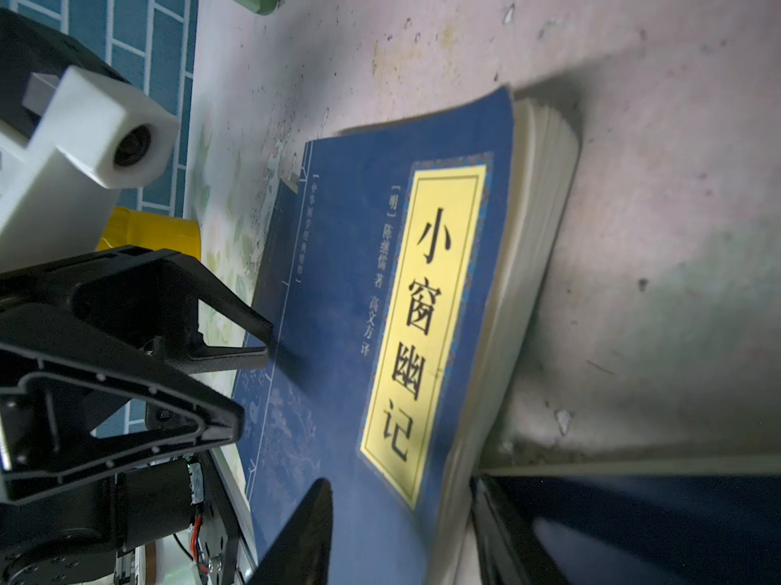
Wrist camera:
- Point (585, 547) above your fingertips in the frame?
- No
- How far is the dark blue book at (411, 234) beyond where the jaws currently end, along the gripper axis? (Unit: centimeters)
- Around 4.0 centimeters
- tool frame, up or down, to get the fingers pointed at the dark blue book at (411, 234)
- Up
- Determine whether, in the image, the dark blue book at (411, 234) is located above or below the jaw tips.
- Above
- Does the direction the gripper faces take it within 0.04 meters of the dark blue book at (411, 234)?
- No
